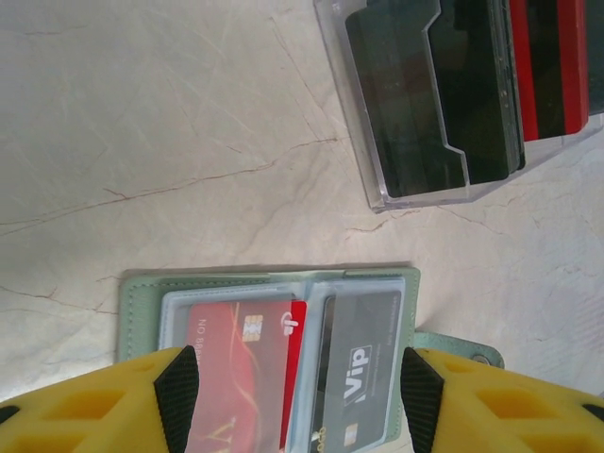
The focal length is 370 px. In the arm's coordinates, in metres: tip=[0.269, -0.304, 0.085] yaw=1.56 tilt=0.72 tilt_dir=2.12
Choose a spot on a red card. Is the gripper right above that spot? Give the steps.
Red card: at (241, 362)
Spot straight below the gripper: (208, 310)
Error right in the picture ≈ 0.013 m
Error up in the picture ≈ -0.024 m
Picture right, in the arm's axes = (cos(yaw), sin(yaw)) = (cos(1.56), sin(1.56)) = (0.011, 1.000)
Picture up, in the arm's axes = (-sin(yaw), cos(yaw)) = (-1.000, 0.011)
Move = error right × picture right + error up × picture up = 0.013 × (0.011, 1.000) + (-0.024) × (-1.000, 0.011) = (0.024, 0.013) m
New position = tip + move = (0.269, -0.304) + (0.024, 0.013) = (0.293, -0.291) m
Distance to move = √(0.024² + 0.013²) = 0.027 m
Lined up (within 0.02 m)? 0.027 ≥ 0.02, so no
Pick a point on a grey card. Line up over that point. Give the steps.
Grey card: at (368, 359)
Spot straight below the gripper: (208, 310)
Error right in the picture ≈ 0.085 m
Error up in the picture ≈ -0.042 m
Picture right, in the arm's axes = (cos(yaw), sin(yaw)) = (cos(1.56), sin(1.56)) = (0.011, 1.000)
Picture up, in the arm's axes = (-sin(yaw), cos(yaw)) = (-1.000, 0.011)
Move = error right × picture right + error up × picture up = 0.085 × (0.011, 1.000) + (-0.042) × (-1.000, 0.011) = (0.043, 0.085) m
New position = tip + move = (0.269, -0.304) + (0.043, 0.085) = (0.312, -0.219) m
Distance to move = √(0.043² + 0.085²) = 0.095 m
Lined up already (within 0.02 m)? 0.095 ≥ 0.02, so no
